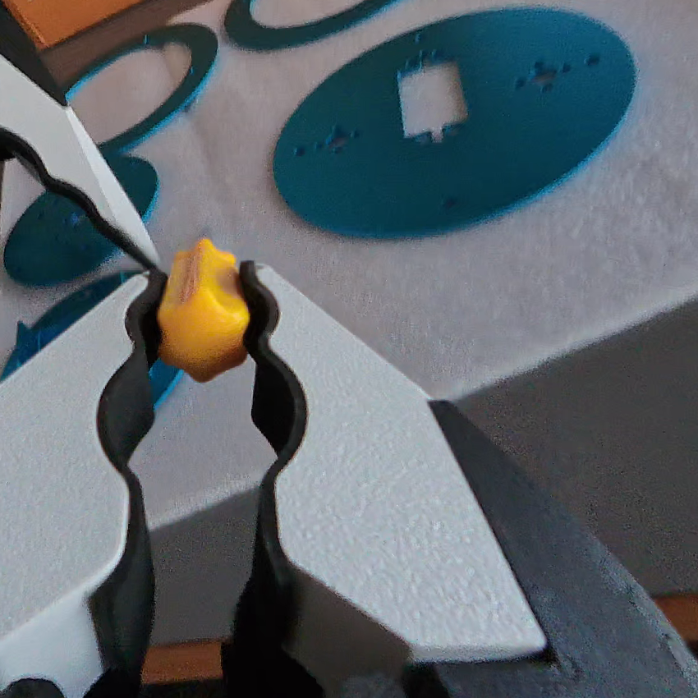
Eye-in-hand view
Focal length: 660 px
Operator: Estimate the camera's range to the spot at pixel (0, 93). [cm]
Robot: 21
Operator: the depth at the rectangular cutout seen at (431, 102)? [cm]
Robot: 25
Operator: What's the camera's distance to the small screwdriver seen at (200, 310)? [cm]
Robot: 11
